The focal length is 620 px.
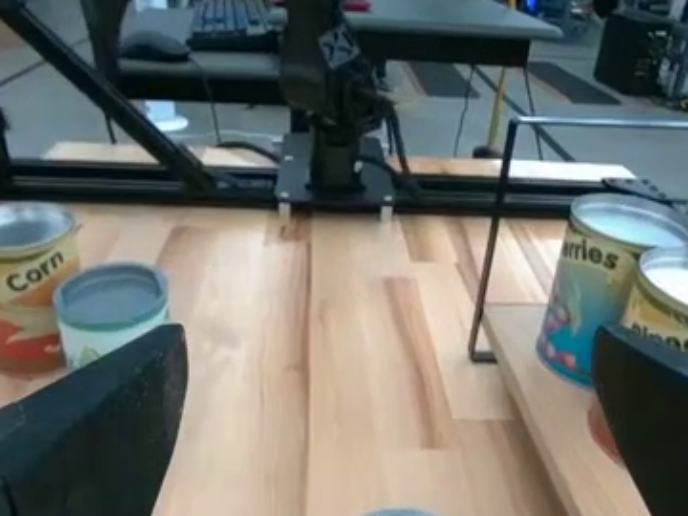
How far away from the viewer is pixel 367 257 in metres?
0.579

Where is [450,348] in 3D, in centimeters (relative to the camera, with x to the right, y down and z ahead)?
(7.9, 6.8, 46.8)

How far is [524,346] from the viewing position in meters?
0.403

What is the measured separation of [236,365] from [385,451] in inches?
4.89

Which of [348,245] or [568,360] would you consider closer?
[568,360]

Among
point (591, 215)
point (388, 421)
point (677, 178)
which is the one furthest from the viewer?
point (677, 178)

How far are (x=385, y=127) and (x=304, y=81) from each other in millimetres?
115

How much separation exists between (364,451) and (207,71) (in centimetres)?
70.7

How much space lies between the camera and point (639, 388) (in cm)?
9.4

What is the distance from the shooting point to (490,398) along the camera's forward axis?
42.3 cm

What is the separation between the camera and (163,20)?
112.2 cm

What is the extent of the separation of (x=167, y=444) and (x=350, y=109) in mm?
548

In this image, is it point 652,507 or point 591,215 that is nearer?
point 652,507

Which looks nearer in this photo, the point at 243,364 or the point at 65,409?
the point at 65,409

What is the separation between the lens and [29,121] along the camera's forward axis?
287.3 centimetres

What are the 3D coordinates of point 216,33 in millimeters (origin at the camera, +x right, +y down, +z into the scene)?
(-211, -373, 1014)

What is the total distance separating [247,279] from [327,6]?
25.9 cm

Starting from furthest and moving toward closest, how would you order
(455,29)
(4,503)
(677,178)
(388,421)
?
(677,178) → (455,29) → (388,421) → (4,503)

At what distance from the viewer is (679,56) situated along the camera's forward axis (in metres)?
3.983

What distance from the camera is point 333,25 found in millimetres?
576

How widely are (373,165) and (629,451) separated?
62.3 cm

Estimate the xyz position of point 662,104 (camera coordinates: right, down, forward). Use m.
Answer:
(2.071, -1.002, 3.990)

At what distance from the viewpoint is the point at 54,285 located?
0.389 m
